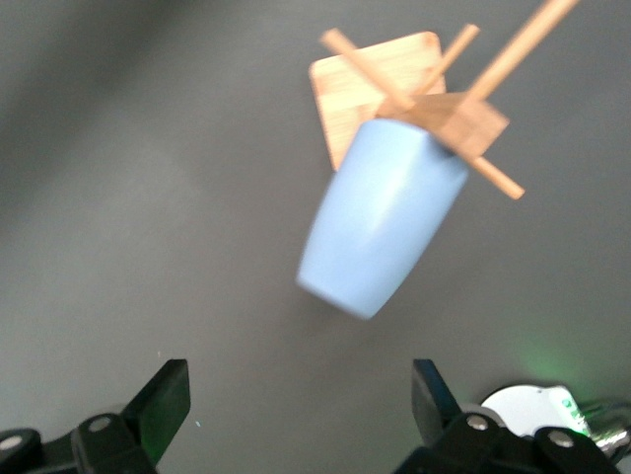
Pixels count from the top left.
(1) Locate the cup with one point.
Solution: (x=380, y=228)
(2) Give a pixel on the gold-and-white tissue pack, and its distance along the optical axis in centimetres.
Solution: I don't see a gold-and-white tissue pack.
